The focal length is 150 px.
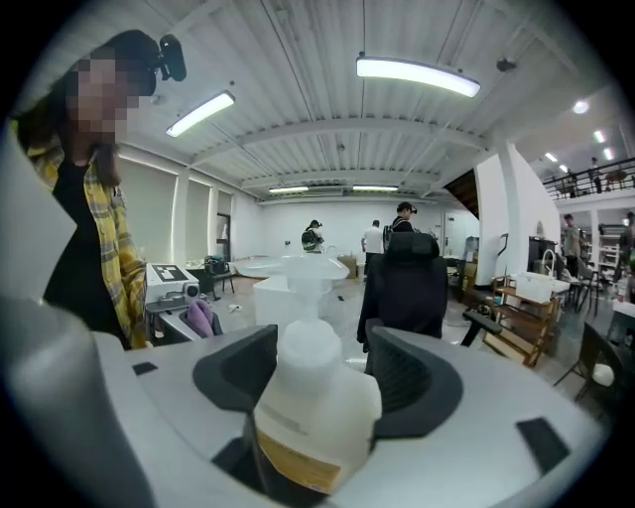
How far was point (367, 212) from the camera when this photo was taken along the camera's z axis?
4761 millimetres

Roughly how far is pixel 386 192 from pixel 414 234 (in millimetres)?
4334

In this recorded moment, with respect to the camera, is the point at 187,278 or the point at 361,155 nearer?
the point at 187,278

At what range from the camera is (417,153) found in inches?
94.69

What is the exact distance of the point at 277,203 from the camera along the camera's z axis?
5213 millimetres

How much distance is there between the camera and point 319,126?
1.85 metres

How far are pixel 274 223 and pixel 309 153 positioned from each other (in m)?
3.19

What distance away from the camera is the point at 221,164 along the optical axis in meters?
2.94

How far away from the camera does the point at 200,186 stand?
3.22 metres

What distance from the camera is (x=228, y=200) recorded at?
432.0 centimetres

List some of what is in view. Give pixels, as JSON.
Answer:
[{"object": "soap dispenser", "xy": [314, 405]}]

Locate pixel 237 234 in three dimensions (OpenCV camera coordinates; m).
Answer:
(-2.801, -0.696, 4.642)

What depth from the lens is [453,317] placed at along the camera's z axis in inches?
71.01

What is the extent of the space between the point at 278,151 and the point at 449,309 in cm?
450.4

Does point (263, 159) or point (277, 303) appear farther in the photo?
point (263, 159)

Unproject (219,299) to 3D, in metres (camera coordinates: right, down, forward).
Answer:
(-2.059, 0.895, 2.652)

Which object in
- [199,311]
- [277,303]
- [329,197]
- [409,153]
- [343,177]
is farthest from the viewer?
[329,197]

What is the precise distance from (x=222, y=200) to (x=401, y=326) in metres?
5.32
